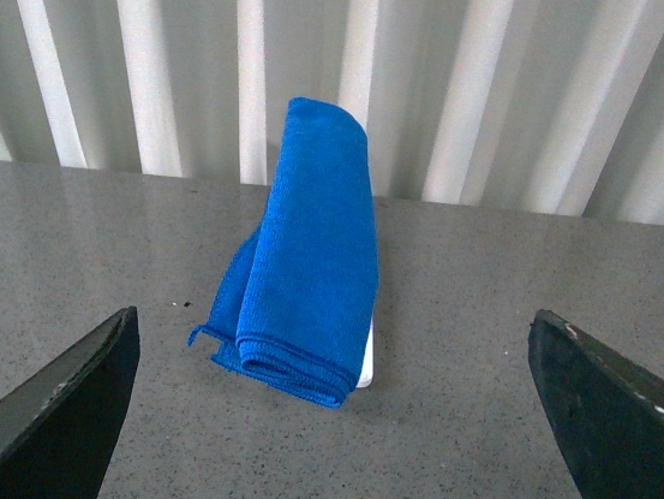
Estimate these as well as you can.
Input: Robot self-check: advance 0.099 m in gripper direction; still short of the towel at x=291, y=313? Answer yes or no.
Output: Yes
